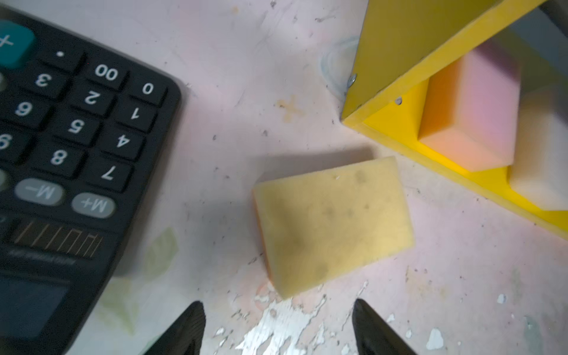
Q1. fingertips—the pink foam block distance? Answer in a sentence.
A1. The fingertips are 0.191 m from the pink foam block.

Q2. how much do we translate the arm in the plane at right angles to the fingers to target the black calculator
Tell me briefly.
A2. 0.098 m left and 0.079 m up, then it's aligned.

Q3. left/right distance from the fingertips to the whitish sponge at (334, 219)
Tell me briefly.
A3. From here, 0.042 m right.

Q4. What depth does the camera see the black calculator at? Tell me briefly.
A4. Roughly 0.105 m from the viewpoint.

